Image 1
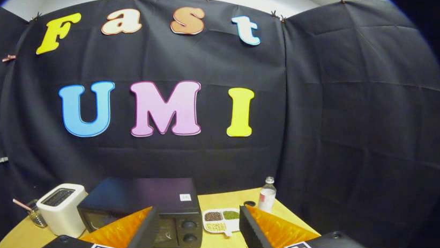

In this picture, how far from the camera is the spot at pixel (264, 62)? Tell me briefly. It's about 117.4 cm away.
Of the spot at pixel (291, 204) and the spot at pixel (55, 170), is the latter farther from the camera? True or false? False
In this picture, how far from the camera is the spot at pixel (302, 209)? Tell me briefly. 108.9 cm from the camera.
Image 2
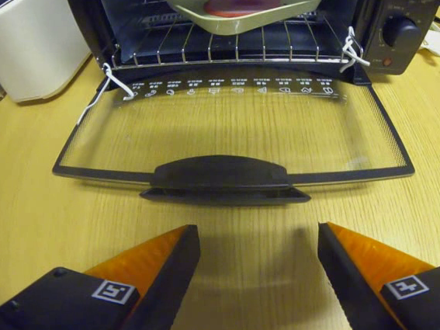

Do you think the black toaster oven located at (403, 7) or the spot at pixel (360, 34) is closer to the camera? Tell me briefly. The black toaster oven located at (403, 7), it seems.
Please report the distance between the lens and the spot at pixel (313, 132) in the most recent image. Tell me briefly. It's roughly 21.3 cm from the lens.
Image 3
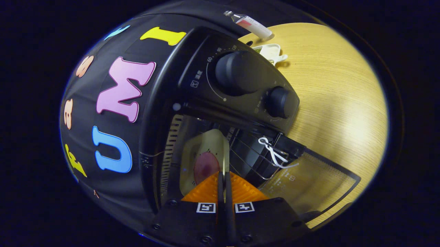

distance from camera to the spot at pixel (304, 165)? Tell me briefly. About 13.6 cm from the camera.
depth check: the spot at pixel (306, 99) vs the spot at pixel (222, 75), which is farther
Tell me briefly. The spot at pixel (306, 99) is deeper.
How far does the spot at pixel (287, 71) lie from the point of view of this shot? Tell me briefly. About 18.9 cm from the camera.
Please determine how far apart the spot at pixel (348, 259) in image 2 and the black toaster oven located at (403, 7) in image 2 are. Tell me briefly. Roughly 22.6 cm.
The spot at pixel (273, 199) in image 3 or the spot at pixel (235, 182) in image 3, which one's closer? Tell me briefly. The spot at pixel (273, 199) in image 3, it seems.
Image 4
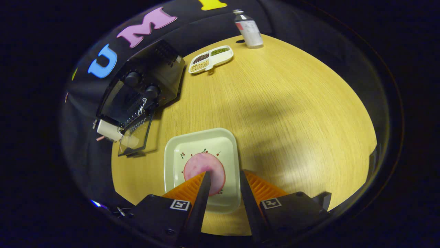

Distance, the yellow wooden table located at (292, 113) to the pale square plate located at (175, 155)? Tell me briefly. 24.1 cm
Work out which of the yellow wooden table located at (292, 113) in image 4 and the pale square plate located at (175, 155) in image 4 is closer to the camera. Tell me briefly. The yellow wooden table is the nearer one.
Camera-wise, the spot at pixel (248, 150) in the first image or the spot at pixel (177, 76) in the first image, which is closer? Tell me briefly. The spot at pixel (177, 76) in the first image is in front.
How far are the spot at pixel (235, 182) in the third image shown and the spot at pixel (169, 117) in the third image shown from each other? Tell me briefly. About 10.1 cm.
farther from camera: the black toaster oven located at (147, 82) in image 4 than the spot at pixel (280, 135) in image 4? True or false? True
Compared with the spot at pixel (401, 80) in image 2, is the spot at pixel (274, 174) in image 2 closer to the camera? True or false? True
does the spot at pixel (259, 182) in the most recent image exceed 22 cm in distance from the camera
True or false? False
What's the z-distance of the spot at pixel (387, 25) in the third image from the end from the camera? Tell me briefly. Maybe 15.5 cm.
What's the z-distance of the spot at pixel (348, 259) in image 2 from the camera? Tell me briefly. The depth is 10.0 cm.
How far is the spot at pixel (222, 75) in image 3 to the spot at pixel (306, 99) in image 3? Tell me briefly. About 17.4 cm apart.
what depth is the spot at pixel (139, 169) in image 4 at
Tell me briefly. Approximately 26.2 cm.
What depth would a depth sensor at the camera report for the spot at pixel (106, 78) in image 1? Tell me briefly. Roughly 77.4 cm.
